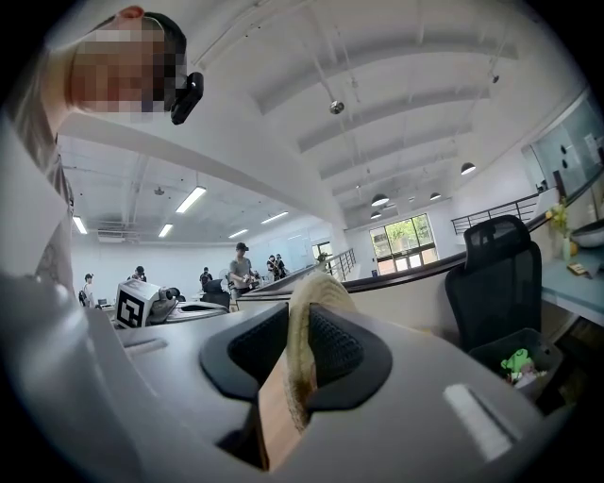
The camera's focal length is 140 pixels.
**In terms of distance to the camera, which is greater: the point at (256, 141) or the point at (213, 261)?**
The point at (213, 261)

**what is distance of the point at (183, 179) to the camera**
About 2.89 m

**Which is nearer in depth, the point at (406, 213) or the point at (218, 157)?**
The point at (218, 157)

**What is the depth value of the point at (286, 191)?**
About 2.14 m

